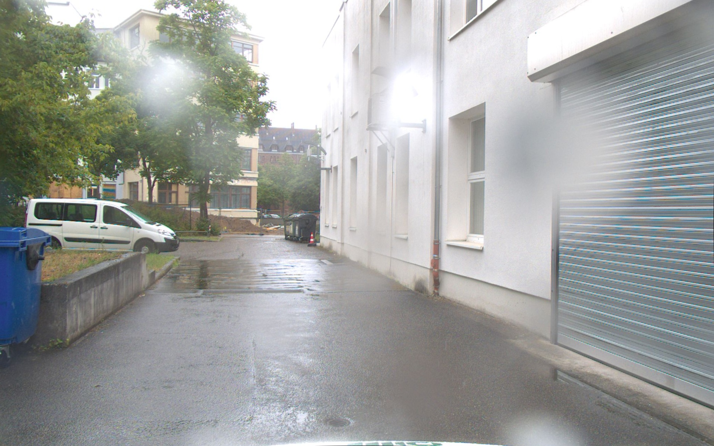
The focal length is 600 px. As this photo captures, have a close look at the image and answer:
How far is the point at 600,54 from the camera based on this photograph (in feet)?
21.2

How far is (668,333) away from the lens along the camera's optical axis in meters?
5.67

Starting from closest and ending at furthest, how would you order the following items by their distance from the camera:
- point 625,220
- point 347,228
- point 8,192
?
point 625,220 → point 8,192 → point 347,228

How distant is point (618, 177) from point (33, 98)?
811 centimetres

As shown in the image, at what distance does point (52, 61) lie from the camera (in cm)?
991

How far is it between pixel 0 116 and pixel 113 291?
4.23 meters

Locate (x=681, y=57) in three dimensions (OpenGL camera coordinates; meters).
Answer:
(2.93, 1.42, -5.53)

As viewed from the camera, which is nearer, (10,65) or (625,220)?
(625,220)

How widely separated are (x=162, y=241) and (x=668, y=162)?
17.6m

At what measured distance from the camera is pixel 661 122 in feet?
19.0

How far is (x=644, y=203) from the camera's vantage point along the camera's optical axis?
19.7ft

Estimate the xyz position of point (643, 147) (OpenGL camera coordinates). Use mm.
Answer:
(2826, 688, -6050)

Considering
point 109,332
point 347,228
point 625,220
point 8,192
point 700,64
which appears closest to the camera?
point 700,64

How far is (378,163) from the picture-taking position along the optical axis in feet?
54.7

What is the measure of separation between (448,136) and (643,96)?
5.68 metres

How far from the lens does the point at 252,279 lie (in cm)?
1503

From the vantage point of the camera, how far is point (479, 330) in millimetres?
8251

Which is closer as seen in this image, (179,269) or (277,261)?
(179,269)

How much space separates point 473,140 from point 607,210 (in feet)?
16.7

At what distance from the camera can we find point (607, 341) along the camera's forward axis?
6596 millimetres

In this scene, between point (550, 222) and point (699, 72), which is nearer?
point (699, 72)

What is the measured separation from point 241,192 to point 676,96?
65642 millimetres

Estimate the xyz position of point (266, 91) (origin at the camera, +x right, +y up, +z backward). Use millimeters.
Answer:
(-6436, 8154, -40051)
